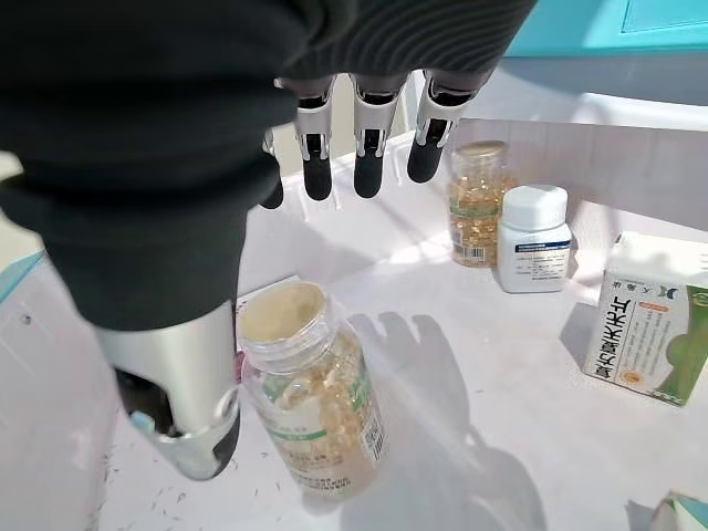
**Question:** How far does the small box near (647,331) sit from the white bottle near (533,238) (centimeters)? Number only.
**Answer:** 8.9

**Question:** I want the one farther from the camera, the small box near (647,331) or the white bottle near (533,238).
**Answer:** white bottle

